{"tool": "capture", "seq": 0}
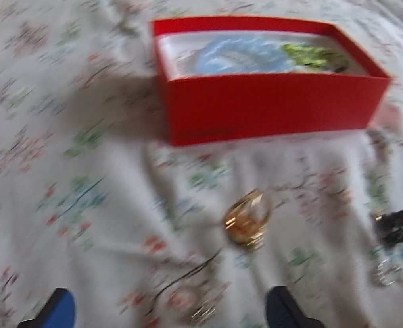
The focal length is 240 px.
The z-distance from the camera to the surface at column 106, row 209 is 17 centimeters.
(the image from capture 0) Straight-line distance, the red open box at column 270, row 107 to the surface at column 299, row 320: 15 centimeters.
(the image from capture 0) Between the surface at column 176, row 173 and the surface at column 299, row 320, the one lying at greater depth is the surface at column 176, row 173.
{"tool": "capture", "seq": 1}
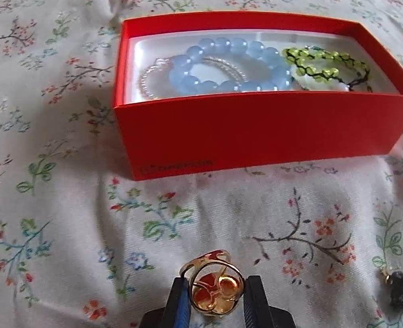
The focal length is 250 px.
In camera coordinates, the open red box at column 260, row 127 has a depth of 15 centimeters.
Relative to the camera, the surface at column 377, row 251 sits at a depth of 14 centimeters.
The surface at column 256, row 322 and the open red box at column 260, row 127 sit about 10 centimeters from each other.
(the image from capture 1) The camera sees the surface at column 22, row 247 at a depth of 14 centimeters.
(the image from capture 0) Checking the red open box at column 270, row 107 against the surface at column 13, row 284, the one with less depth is the surface at column 13, row 284.
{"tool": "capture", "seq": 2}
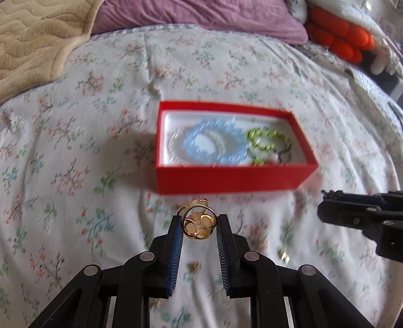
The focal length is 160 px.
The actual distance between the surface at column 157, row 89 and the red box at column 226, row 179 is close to 21 centimeters.
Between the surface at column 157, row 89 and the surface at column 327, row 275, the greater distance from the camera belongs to the surface at column 157, row 89.
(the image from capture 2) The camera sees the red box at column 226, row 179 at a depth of 18 centimeters.
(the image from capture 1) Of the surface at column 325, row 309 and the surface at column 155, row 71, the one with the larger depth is the surface at column 155, row 71.
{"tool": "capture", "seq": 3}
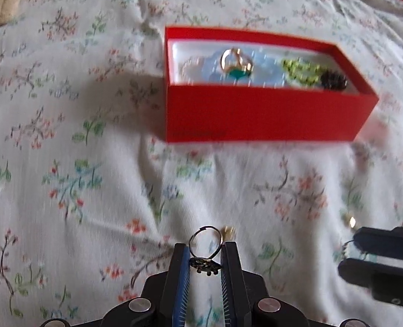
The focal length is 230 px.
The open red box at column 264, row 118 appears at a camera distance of 21 centimeters.
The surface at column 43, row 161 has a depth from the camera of 19 centimeters.
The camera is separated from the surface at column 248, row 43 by 25 centimeters.
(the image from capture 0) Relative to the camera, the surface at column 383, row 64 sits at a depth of 32 centimeters.
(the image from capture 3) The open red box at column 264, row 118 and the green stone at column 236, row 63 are 5 centimeters apart.
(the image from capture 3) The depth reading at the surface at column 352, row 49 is 36 centimeters.
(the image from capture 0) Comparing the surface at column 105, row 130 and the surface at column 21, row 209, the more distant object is the surface at column 105, row 130.
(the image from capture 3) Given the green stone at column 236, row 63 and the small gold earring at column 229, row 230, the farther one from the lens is the green stone.
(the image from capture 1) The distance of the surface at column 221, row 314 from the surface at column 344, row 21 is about 22 centimeters.
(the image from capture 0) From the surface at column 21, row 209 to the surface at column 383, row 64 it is 43 centimeters.
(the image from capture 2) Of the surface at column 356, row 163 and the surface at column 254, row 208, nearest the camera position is the surface at column 254, row 208.
